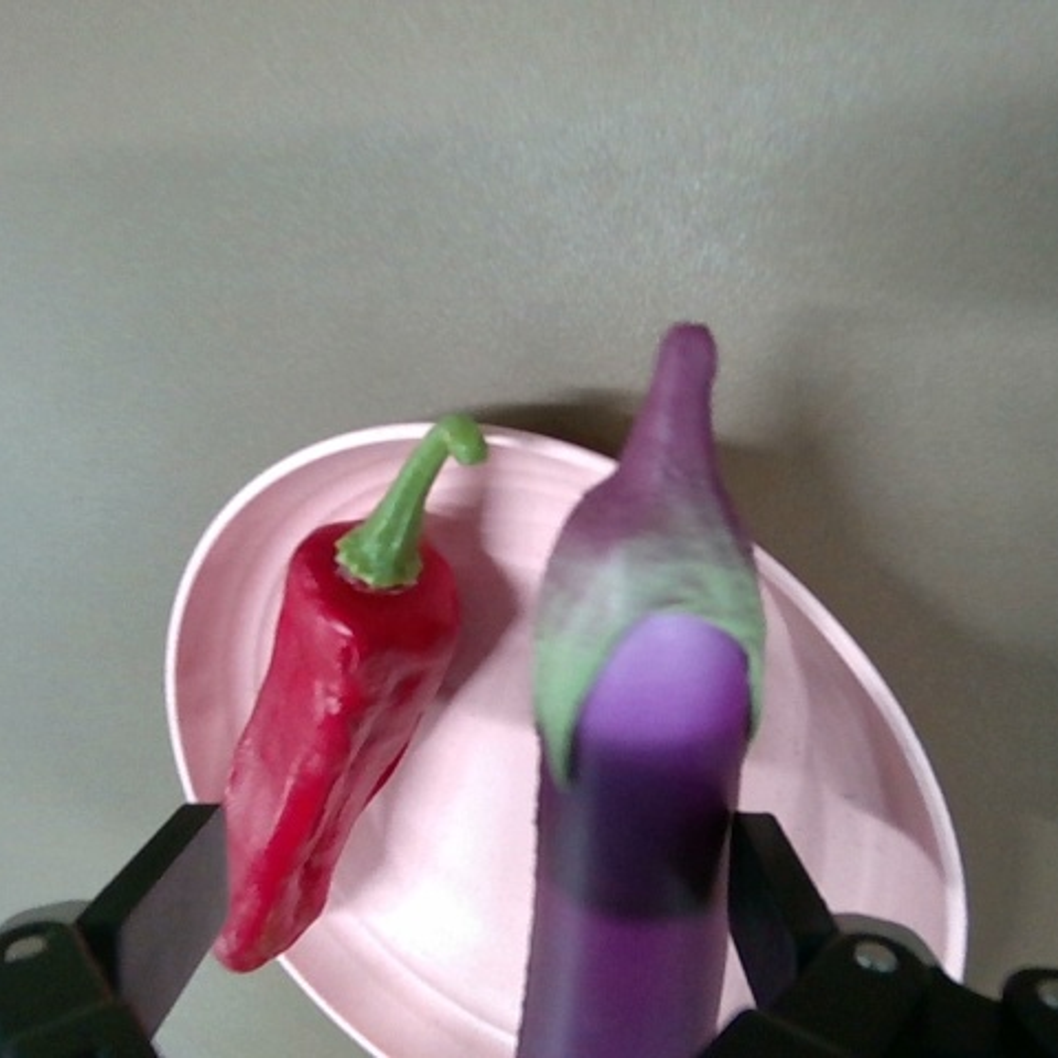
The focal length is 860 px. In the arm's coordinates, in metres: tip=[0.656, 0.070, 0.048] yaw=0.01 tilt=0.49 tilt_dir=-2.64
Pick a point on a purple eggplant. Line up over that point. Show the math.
Purple eggplant: at (646, 688)
Spot straight below the gripper: (583, 729)
Gap right in the image: about 0.038 m
Gap up in the image: about 0.054 m
Image right, in the arm's axes = (cos(yaw), sin(yaw)) = (cos(0.01), sin(0.01)) = (1.000, 0.010)
Image up, in the arm's axes = (-sin(yaw), cos(yaw)) = (-0.010, 1.000)
Move = gap right * image right + gap up * image up = 0.038 * (1.000, 0.010) + 0.054 * (-0.010, 1.000) = (0.037, 0.054) m
New position = tip + move = (0.656, 0.070) + (0.037, 0.054) = (0.693, 0.124) m
Distance to move = sqrt(0.037^2 + 0.054^2) = 0.065 m
Lined up to begin with (within 0.02 m)? 0.065 >= 0.02, so no
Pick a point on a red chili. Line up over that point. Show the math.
Red chili: at (366, 627)
Spot straight below the gripper: (583, 729)
Gap right in the image: about -0.030 m
Gap up in the image: about 0.040 m
Image right, in the arm's axes = (cos(yaw), sin(yaw)) = (cos(0.01), sin(0.01)) = (1.000, 0.010)
Image up, in the arm's axes = (-sin(yaw), cos(yaw)) = (-0.010, 1.000)
Move = gap right * image right + gap up * image up = -0.030 * (1.000, 0.010) + 0.040 * (-0.010, 1.000) = (-0.030, 0.040) m
New position = tip + move = (0.656, 0.070) + (-0.030, 0.040) = (0.626, 0.110) m
Distance to move = sqrt((-0.030)^2 + 0.040^2) = 0.050 m
Lined up to begin with (within 0.02 m)? 0.050 >= 0.02, so no
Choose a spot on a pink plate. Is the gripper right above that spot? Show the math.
Pink plate: at (411, 957)
Spot straight below the gripper: (583, 729)
Gap right in the image: about -0.053 m
Gap up in the image: about -0.084 m
Image right, in the arm's axes = (cos(yaw), sin(yaw)) = (cos(0.01), sin(0.01)) = (1.000, 0.010)
Image up, in the arm's axes = (-sin(yaw), cos(yaw)) = (-0.010, 1.000)
Move = gap right * image right + gap up * image up = -0.053 * (1.000, 0.010) + (-0.084) * (-0.010, 1.000) = (-0.052, -0.085) m
New position = tip + move = (0.656, 0.070) + (-0.052, -0.085) = (0.604, -0.015) m
Distance to move = sqrt((-0.052)^2 + (-0.085)^2) = 0.100 m
Lined up (within 0.02 m)? 0.100 >= 0.02, so no
